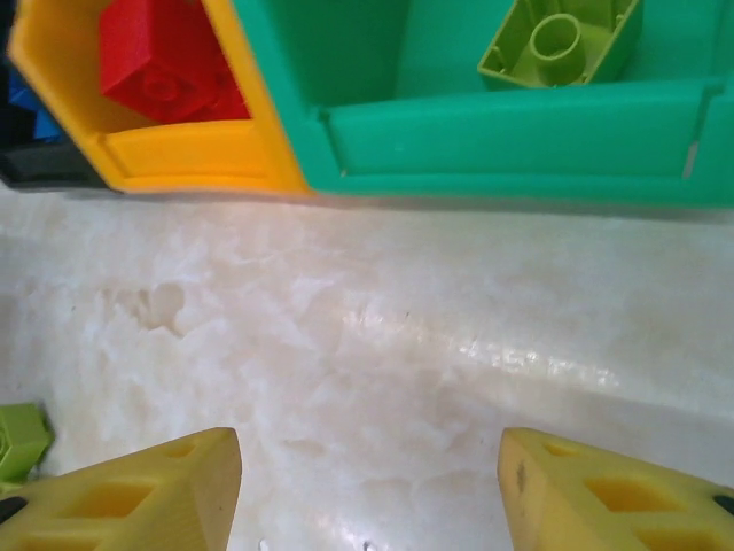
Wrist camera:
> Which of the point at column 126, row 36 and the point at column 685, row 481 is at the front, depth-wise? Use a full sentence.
Comparing how far the point at column 126, row 36 and the point at column 685, row 481 are from the camera, the nearer is the point at column 685, row 481.
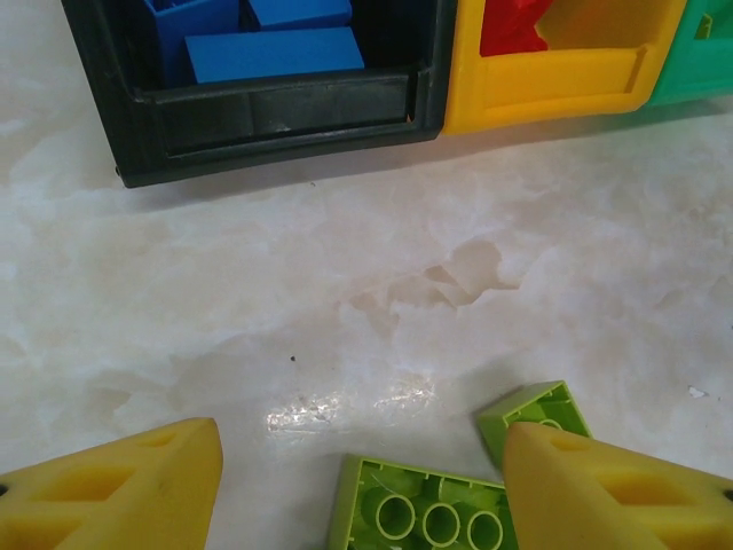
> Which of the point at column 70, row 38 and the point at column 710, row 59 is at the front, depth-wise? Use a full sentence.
Comparing how far the point at column 70, row 38 and the point at column 710, row 59 are from the camera, the nearer is the point at column 70, row 38.
